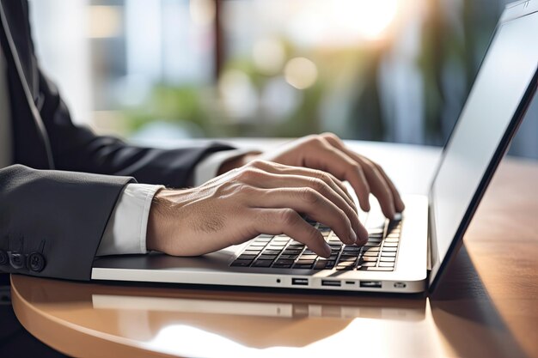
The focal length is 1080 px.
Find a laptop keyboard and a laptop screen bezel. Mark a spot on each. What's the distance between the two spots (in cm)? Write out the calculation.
Laptop keyboard: at (339, 256), depth ~ 82.3 cm
Laptop screen bezel: at (492, 162), depth ~ 72.8 cm
Gap across the image ~ 12.0 cm
Depth gap = 82.3 - 72.8 = 9.5 cm
Total distance = sqrt(gap across the image**2 + depth gap**2) = sqrt(12.0**2 + 9.5**2) = 15.3 cm
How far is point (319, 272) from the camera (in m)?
0.781
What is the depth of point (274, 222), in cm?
79.2
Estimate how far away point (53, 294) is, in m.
0.788
